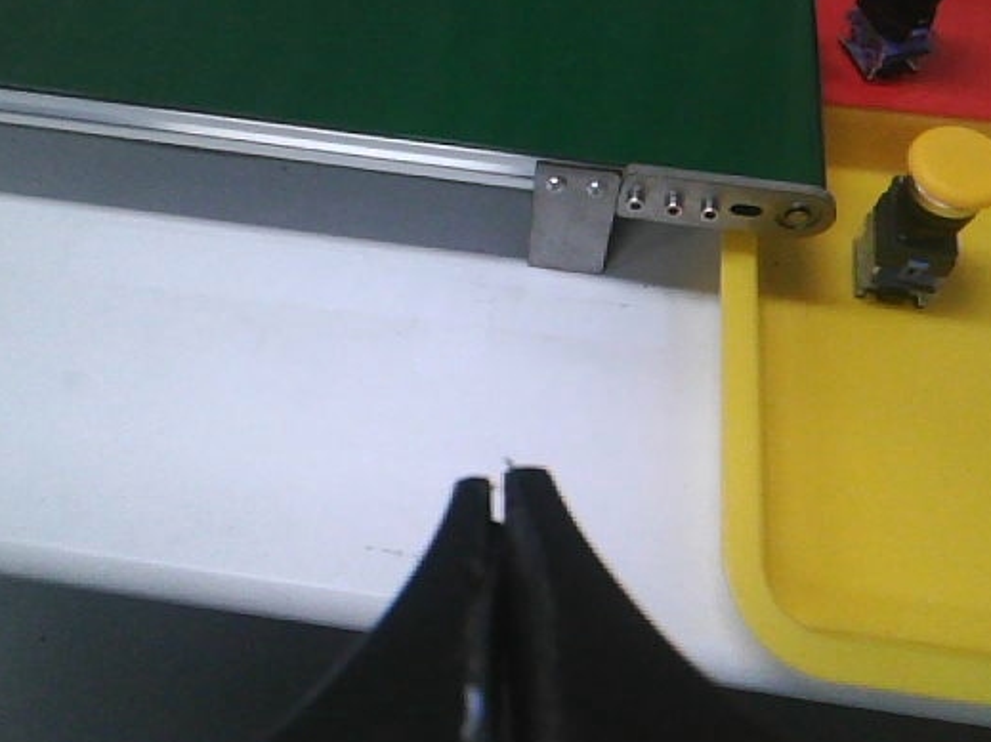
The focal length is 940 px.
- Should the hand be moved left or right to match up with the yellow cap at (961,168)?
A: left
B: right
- B
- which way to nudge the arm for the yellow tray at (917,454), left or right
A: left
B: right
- B
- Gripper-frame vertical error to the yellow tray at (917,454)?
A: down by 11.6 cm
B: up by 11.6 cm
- A
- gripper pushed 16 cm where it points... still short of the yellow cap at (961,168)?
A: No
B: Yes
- B
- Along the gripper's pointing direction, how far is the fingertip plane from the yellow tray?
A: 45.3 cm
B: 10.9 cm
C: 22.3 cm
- C
